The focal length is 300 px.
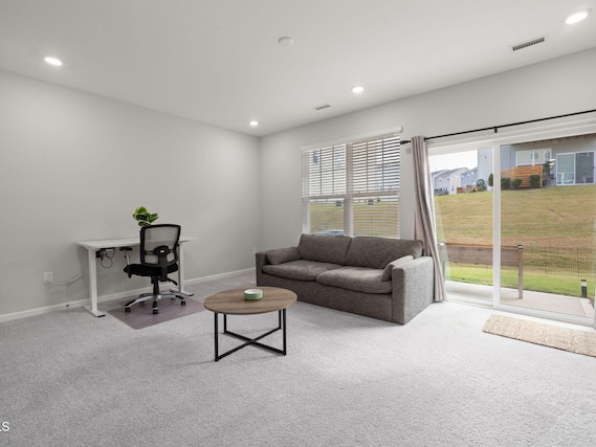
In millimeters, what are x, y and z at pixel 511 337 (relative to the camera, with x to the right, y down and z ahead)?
(1975, 1055, 2732)

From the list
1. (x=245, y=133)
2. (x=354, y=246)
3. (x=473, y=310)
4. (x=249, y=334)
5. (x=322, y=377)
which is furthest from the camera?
(x=245, y=133)

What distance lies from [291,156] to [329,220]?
1.43 meters

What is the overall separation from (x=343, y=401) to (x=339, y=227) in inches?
130

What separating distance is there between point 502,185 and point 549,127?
2.39ft

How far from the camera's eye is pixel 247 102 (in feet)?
14.1

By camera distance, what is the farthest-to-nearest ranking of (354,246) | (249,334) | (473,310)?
(354,246) → (473,310) → (249,334)

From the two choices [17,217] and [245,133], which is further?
[245,133]

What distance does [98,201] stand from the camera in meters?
4.17

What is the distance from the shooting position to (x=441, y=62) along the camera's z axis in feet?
10.3

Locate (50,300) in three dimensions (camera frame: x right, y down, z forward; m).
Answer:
(-2.98, 0.94, 3.81)

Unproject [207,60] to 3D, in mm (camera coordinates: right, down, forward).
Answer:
(-917, -1672, 3156)

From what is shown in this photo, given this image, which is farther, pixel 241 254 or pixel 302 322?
pixel 241 254

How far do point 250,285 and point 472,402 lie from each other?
361cm

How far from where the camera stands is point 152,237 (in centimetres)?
378

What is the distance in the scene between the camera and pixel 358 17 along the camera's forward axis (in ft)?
8.05

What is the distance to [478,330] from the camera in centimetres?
294

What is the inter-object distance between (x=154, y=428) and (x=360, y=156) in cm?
409

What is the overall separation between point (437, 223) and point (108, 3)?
403cm

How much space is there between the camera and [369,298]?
3295 millimetres

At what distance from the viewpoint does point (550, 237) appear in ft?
10.7

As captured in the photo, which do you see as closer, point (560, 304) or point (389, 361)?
point (389, 361)

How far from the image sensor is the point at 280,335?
2.95m
